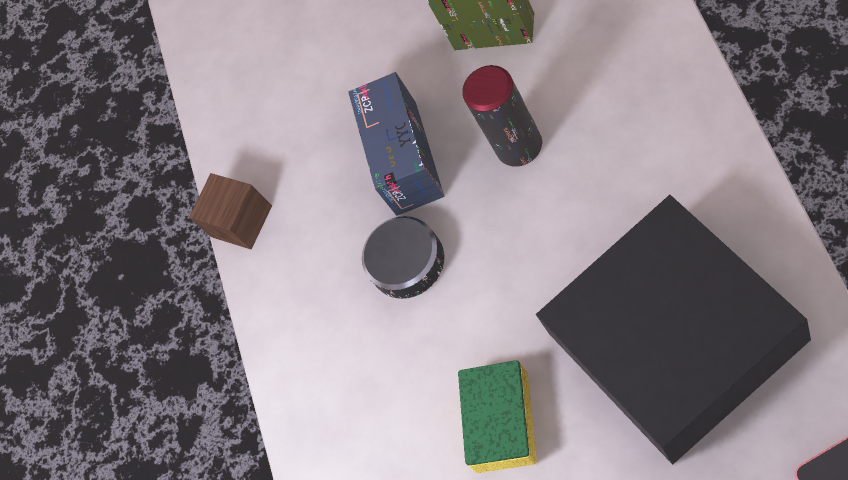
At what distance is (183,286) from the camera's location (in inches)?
89.05

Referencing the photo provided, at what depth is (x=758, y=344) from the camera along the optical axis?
1228 millimetres

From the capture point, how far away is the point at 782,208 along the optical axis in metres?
1.337

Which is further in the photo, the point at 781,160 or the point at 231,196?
the point at 781,160

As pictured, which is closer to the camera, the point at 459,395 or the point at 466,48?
the point at 459,395

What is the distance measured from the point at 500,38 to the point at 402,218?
0.800ft

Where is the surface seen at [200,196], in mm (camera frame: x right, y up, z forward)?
(-251, 49, 1501)

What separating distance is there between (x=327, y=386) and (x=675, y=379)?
15.05 inches

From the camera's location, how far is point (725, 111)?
1.400 metres

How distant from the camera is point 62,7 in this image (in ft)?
8.583

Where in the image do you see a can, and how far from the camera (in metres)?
(502, 115), 1.352 metres

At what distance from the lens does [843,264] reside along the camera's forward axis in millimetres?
1915

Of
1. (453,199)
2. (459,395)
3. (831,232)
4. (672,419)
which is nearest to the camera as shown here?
(672,419)

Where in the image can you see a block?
[230,211]

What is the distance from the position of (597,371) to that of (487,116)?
11.09 inches

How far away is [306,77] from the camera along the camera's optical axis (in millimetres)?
1593

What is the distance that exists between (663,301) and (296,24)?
0.616 metres

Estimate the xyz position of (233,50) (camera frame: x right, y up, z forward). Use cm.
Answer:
(-23.5, 23.4, 164.6)

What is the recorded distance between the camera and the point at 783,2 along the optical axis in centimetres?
211.6
